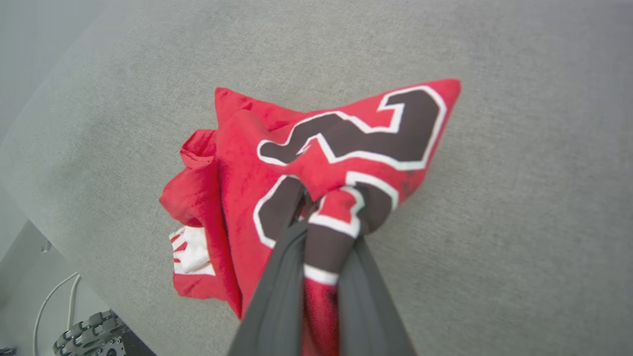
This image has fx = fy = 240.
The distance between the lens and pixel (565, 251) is 14.8 cm.
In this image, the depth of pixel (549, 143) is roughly 17.4 cm.
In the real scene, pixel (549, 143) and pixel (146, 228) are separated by 36.0 cm, point to point.
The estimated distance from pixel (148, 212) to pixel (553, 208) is 34.4 cm.
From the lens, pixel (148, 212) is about 24.2 cm away.
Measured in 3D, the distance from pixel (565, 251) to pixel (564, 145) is 7.8 cm.
